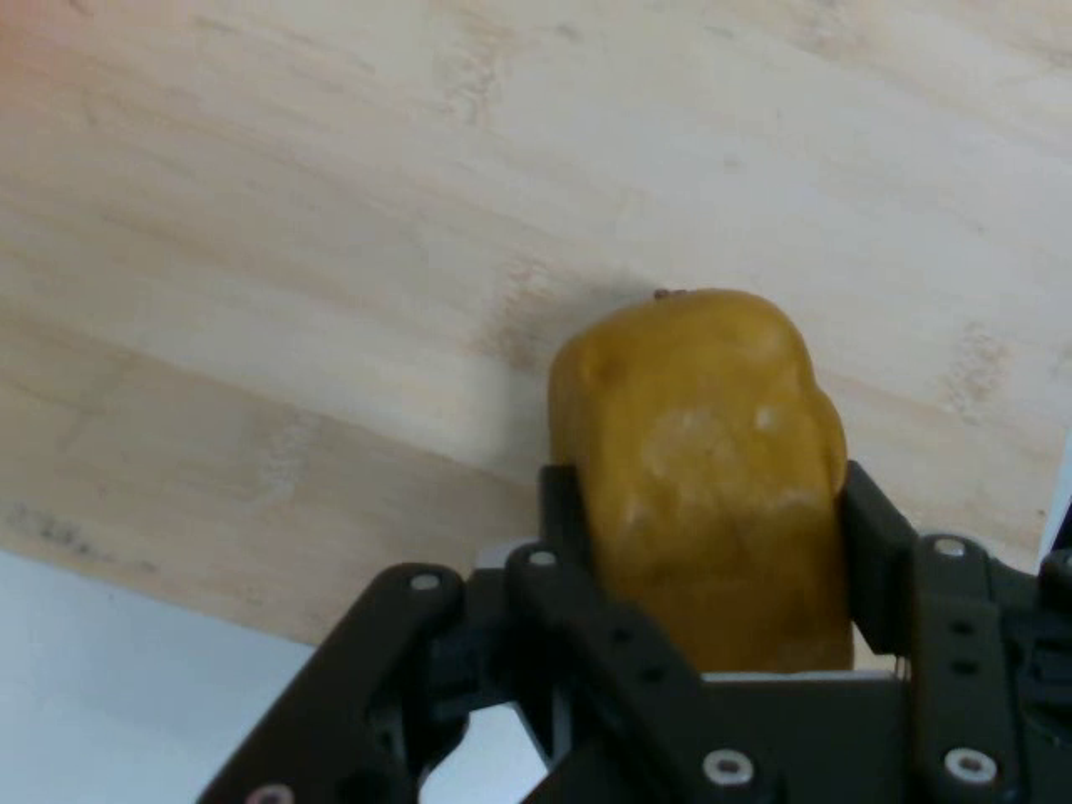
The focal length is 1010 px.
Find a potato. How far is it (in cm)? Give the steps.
Position in the image: (706, 451)
Opposite edges: (581, 486), (844, 477)
Size in pixels = sqrt((844 - 581)^2 + (486 - 477)^2) = 263 px
Actual size ≈ 4.6 cm
Depth = focal length * actual size / size in pixels = 1010 * 4.6 / 263 = 17.7 cm
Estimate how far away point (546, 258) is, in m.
0.228
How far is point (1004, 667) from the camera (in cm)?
11.1
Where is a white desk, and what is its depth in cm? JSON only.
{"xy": [101, 689], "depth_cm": 20.1}
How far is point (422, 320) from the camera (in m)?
0.220
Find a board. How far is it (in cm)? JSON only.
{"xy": [334, 253], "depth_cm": 21.8}
